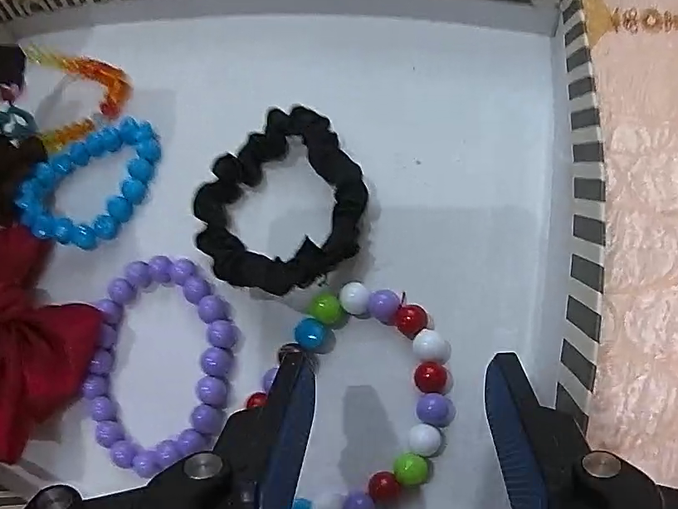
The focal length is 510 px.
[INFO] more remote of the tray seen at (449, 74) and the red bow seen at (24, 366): tray
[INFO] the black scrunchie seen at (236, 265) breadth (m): 0.057
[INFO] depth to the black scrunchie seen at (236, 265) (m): 0.155
